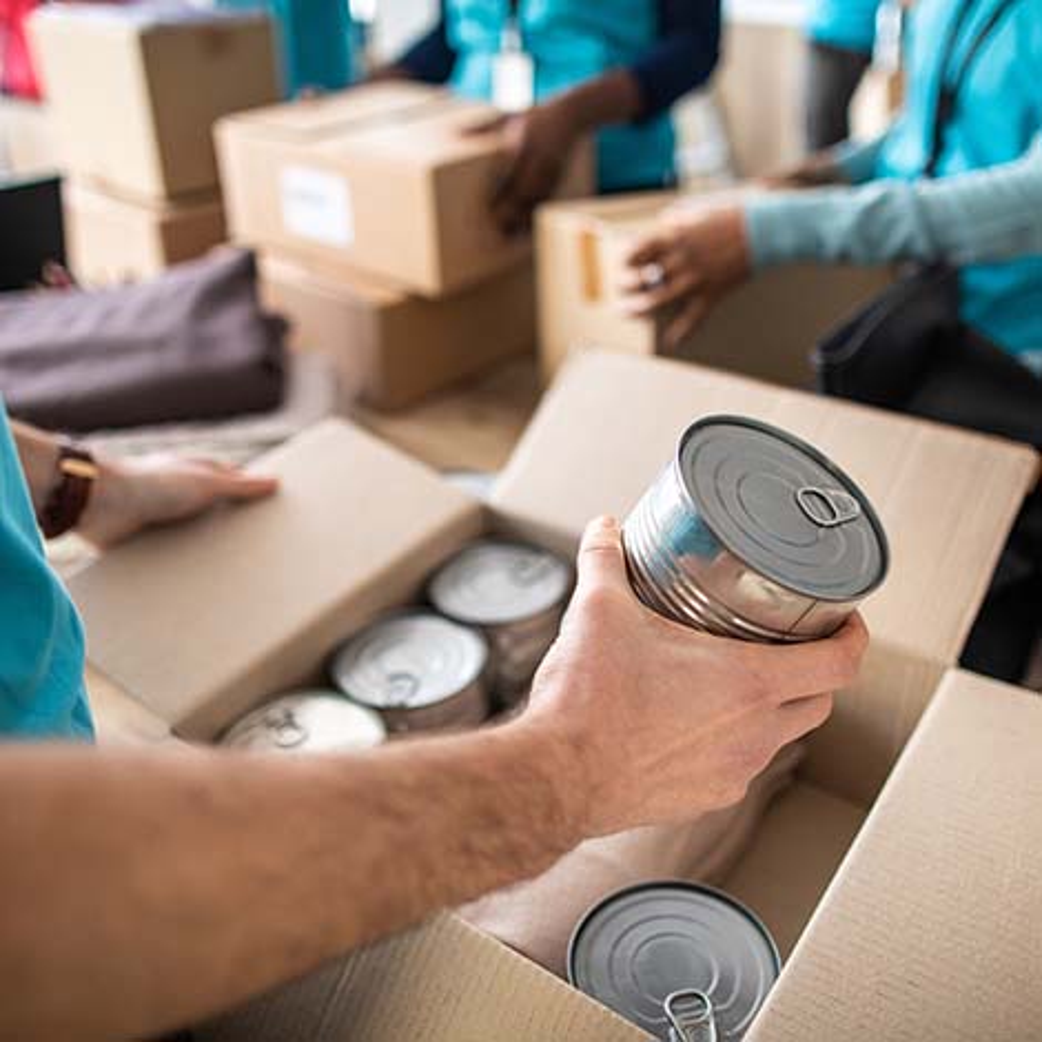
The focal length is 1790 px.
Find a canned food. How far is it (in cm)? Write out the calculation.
Position in the image: (754, 537)
Endpoints: (632, 511), (887, 564)
Apparent size = sqrt((887 - 632)^2 + (564 - 511)^2) = 260 px
Real size: about 9.6 cm
Depth = focal length * real size / apparent size = 1790 * 9.6 / 260 = 66.1 cm
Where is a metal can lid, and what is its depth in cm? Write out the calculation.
Position in the image: (783, 508)
Endpoints: (686, 433), (879, 584)
Apparent size = sqrt((879 - 686)^2 + (584 - 433)^2) = 245 px
Real size: about 9.2 cm
Depth = focal length * real size / apparent size = 1790 * 9.2 / 245 = 67.2 cm
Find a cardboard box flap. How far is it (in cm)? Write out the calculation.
Position in the image: (872, 446)
Endpoints: (535, 420), (1005, 530)
Apparent size = sqrt((1005 - 535)^2 + (530 - 420)^2) = 483 px
Real size: about 23.6 cm
Depth = focal length * real size / apparent size = 1790 * 23.6 / 483 = 87.5 cm
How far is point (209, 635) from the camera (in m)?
0.831
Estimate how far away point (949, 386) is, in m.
1.007
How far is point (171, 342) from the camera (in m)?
1.077
